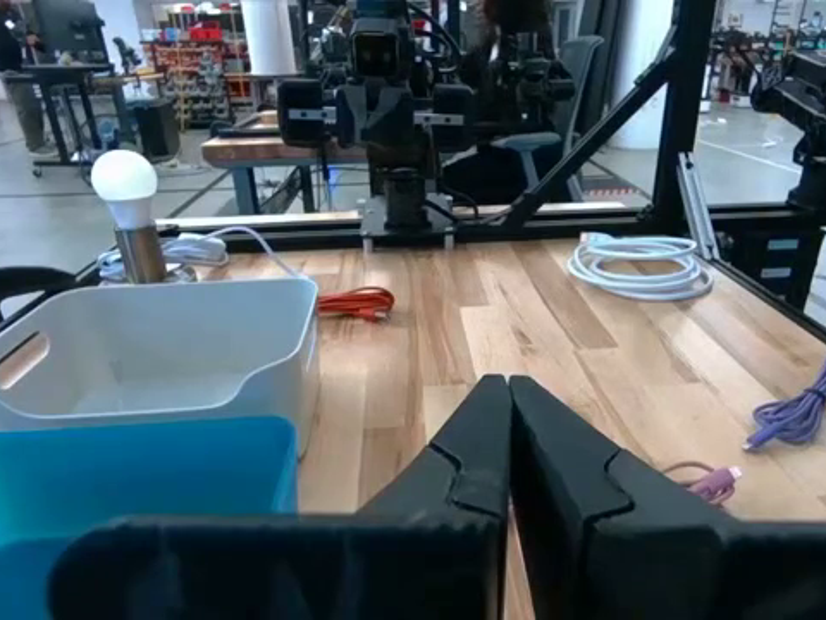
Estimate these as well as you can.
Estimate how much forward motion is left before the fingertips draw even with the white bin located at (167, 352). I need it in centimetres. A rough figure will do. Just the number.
32
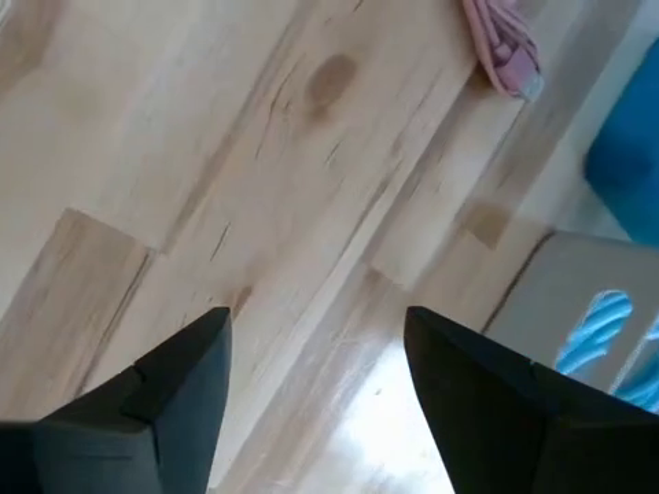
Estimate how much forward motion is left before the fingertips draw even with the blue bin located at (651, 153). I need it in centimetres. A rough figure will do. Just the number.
16
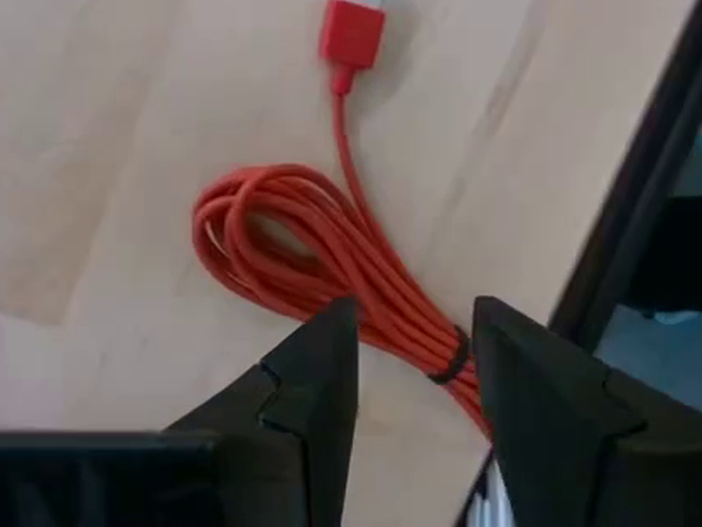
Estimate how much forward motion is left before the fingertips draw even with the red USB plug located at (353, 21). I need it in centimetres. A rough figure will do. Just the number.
6
